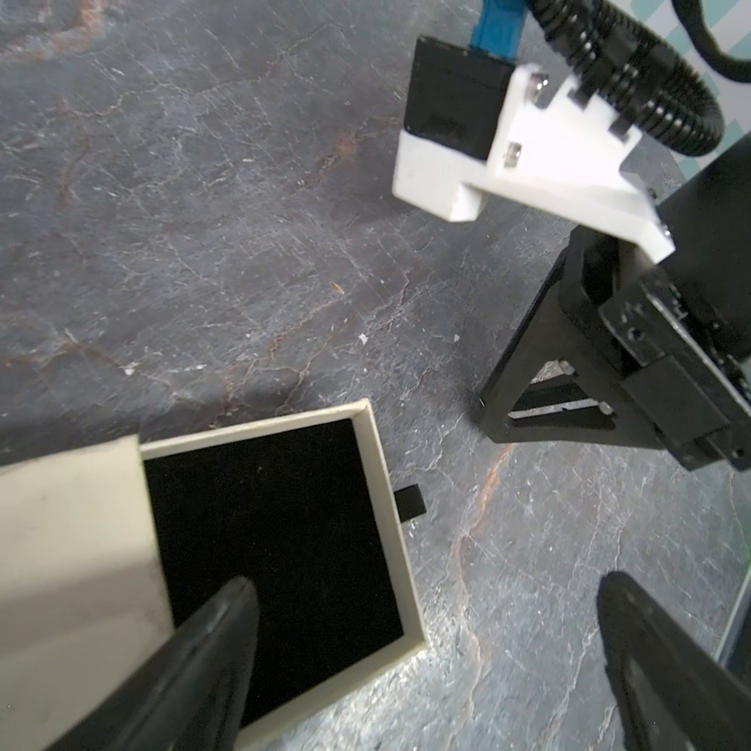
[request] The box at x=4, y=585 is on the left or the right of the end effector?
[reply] left
